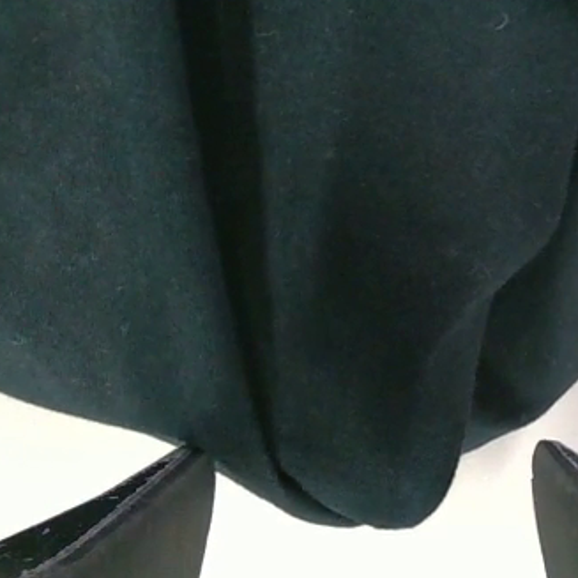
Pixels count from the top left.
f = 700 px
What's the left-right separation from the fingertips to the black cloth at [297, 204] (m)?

Left: 0.012 m.

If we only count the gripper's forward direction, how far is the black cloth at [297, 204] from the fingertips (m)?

Approximately 0.019 m.

